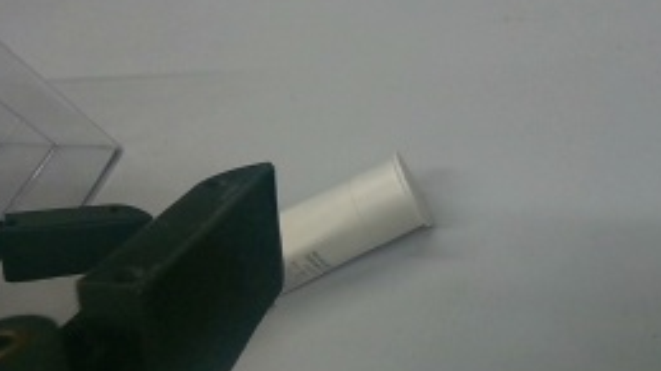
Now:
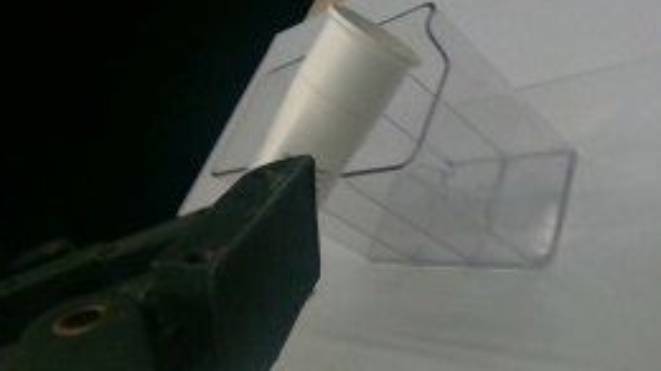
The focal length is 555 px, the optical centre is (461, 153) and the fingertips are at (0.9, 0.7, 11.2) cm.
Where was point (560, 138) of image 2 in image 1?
[104, 134]
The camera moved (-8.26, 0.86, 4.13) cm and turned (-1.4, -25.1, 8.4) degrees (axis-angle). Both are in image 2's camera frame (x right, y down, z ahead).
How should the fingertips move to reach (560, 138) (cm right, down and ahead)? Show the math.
Match in image 1: (104, 134)
Lens distortion: small
With the camera's turn undone = (104, 134) rotated by (1.4, 25.1, -8.4) degrees = (386, 152)
Disparity in x = 386 − 560 = -174 px
Pixels from centre = 386 − 461 = -75 px
Depth = (focal length × move right − pixels from centre × move ahead) / disparity = (555 × (-8.26) − (-75) × 4.13) / (-174) = (-4584.3 − (-309.75)) / (-174) = -4274.55 / (-174) = 24.6 cm
Right of the camera = (x − centre x) × depth / focal length = (560 − 461) × 24.6 / 555 = 4.4 cm
Down from the camera = (y − centre y) × depth / focal length = (138 − 153) × 24.6 / 555 = -0.7 cm
Offset = (right, down, depth) − fingertips = (4.4, -0.7, 24.6) − (0.9, 0.7, 11.2) = (3.5, -1.4, 13.4) cm
Between the fingers? no
